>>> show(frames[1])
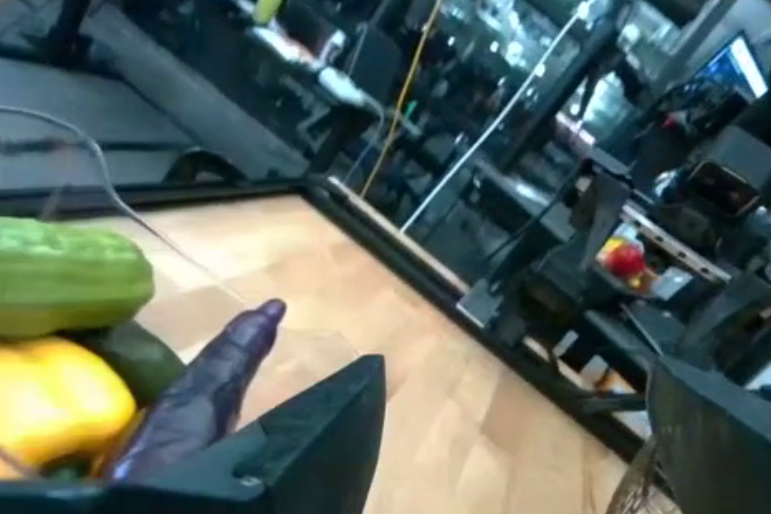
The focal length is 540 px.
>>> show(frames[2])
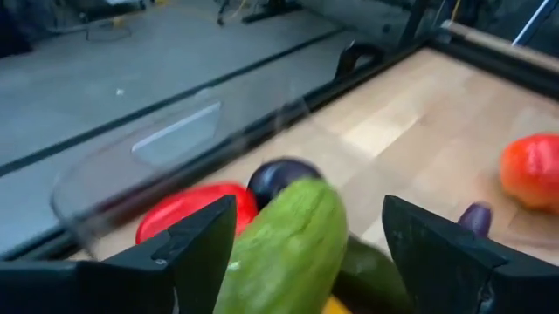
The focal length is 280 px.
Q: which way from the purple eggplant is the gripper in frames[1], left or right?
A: Right
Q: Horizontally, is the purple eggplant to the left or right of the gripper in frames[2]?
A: Right
